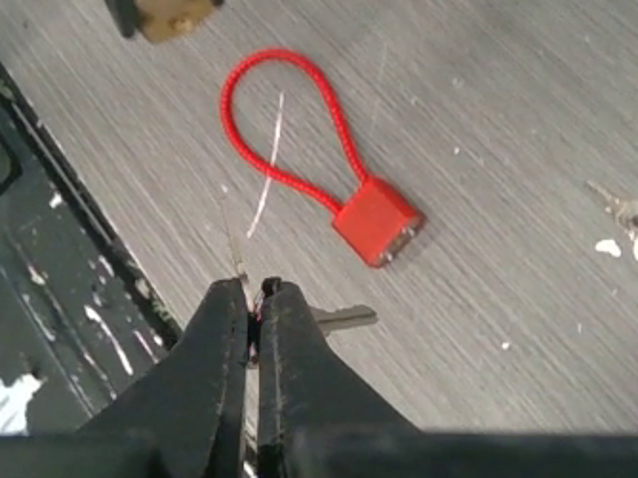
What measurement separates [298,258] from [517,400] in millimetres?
127

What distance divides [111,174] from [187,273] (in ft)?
0.266

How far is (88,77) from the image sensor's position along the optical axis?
19.47 inches

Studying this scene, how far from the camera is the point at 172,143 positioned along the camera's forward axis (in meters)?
0.466

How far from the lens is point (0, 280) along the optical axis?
49.6cm

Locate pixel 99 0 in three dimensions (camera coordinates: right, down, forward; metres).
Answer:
(-0.137, -0.148, 0.499)

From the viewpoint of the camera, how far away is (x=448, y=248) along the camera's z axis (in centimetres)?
39.8

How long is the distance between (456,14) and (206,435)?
36.4 cm

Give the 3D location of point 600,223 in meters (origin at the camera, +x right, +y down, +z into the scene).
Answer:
(0.124, -0.007, 0.373)

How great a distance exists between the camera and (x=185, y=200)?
45.7 centimetres

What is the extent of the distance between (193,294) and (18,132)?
0.554 ft

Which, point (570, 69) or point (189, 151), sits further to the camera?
point (189, 151)

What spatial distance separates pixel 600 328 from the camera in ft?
1.208

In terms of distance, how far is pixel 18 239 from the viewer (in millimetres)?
498

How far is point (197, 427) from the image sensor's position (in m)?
0.081

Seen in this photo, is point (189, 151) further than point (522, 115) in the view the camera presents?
Yes

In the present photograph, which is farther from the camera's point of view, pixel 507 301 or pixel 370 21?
pixel 370 21
